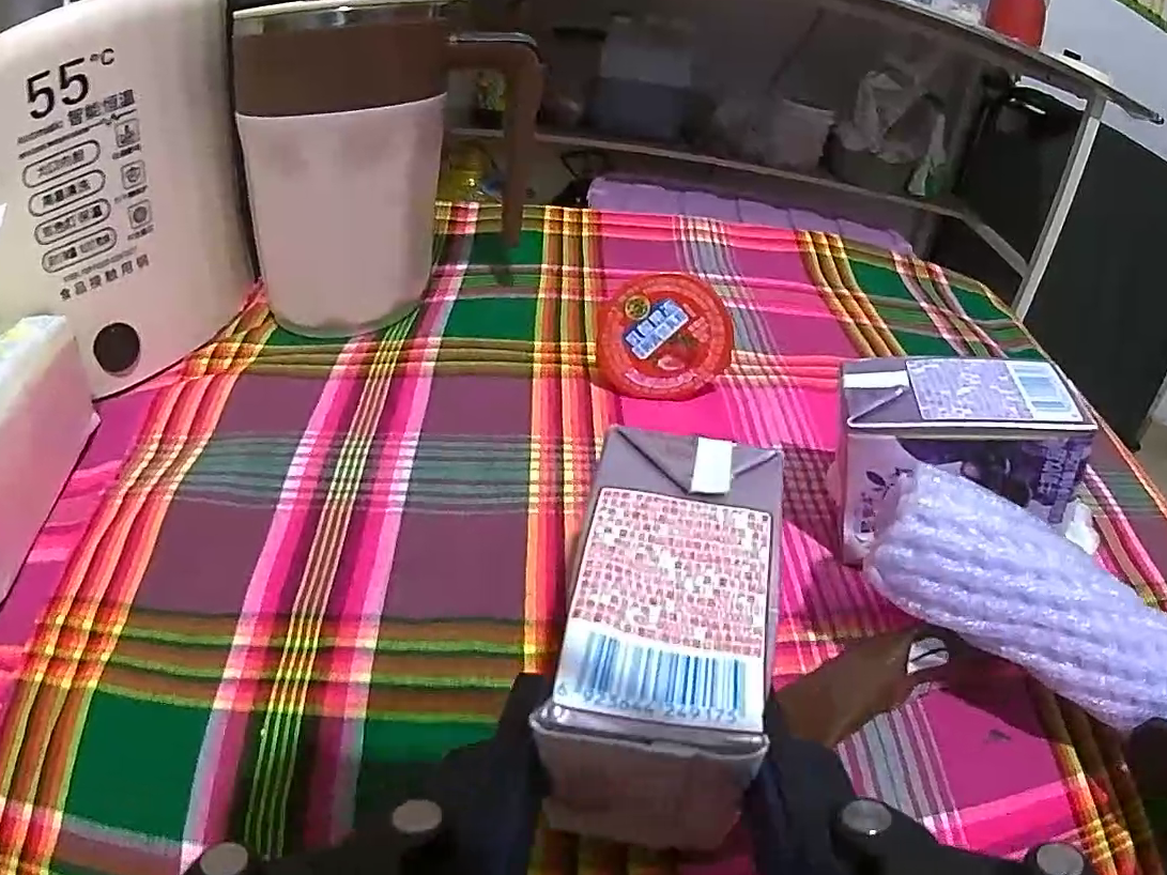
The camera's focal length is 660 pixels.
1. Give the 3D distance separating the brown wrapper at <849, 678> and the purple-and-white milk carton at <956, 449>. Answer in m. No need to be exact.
Around 0.06 meters.
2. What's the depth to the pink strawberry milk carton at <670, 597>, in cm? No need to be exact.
Around 11 centimeters.
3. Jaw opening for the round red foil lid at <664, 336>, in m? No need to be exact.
Around 0.05 meters.
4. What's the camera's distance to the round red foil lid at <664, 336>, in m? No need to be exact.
Around 0.22 meters.
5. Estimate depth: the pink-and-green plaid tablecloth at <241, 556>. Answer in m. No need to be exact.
Around 0.16 meters.
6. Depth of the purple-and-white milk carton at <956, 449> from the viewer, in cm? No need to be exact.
Around 15 centimeters.
